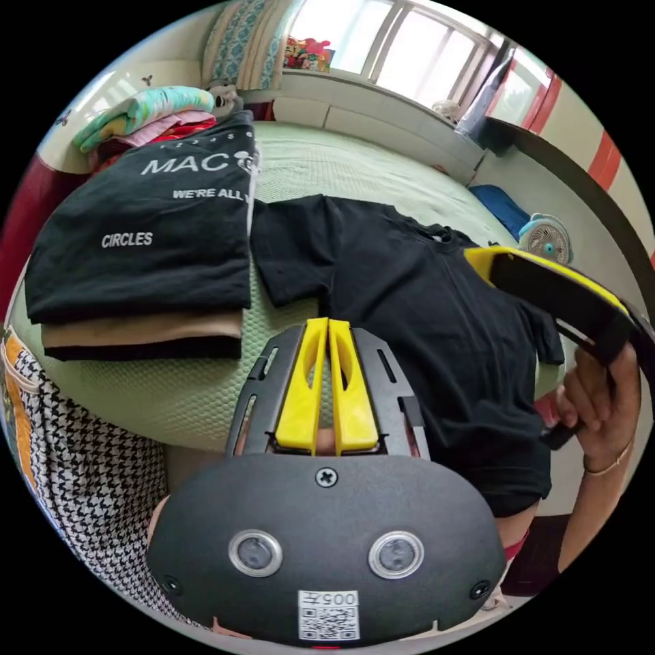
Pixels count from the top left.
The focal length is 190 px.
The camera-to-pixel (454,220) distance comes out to 44.4 centimetres.
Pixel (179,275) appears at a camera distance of 12.5 centimetres.
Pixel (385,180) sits 44.4 centimetres from the camera.
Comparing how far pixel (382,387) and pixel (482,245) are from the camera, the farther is pixel (482,245).
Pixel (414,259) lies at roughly 28.1 centimetres from the camera.
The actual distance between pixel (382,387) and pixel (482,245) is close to 61.9 centimetres.
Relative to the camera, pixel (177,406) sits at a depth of 14.4 centimetres.
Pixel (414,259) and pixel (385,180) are 36.8 centimetres apart.
